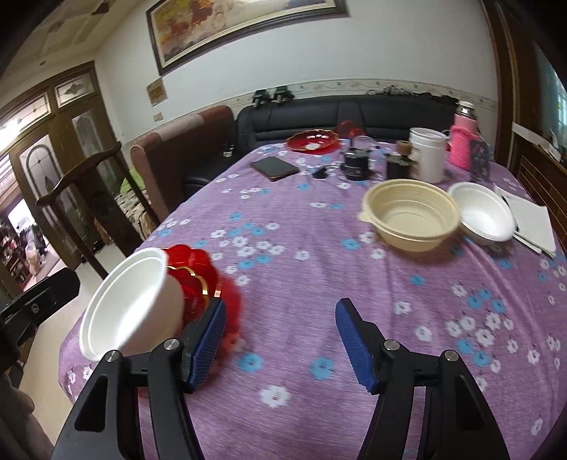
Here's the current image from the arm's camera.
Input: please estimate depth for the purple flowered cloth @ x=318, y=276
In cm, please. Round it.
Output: ~26 cm
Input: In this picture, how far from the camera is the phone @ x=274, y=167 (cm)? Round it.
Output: ~54 cm
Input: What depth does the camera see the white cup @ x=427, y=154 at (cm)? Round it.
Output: ~34 cm
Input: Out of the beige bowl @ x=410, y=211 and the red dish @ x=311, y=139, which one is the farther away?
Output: the red dish
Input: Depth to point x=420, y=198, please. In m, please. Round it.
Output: ~0.30 m
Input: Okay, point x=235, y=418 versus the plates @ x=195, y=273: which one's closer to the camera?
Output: point x=235, y=418
